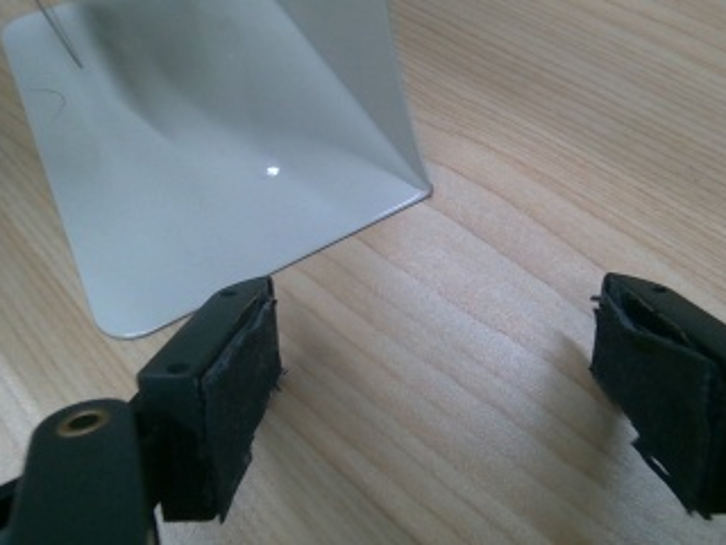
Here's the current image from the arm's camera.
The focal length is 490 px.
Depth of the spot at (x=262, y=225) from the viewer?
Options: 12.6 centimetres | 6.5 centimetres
12.6 centimetres

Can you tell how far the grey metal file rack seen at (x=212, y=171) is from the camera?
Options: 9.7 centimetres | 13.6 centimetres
13.6 centimetres

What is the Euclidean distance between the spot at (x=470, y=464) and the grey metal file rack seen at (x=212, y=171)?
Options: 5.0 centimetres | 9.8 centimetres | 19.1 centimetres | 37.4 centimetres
9.8 centimetres

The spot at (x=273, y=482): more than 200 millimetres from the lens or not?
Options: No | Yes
No

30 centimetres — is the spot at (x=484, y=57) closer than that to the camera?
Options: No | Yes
Yes

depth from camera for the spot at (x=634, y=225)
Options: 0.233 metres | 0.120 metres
0.120 metres

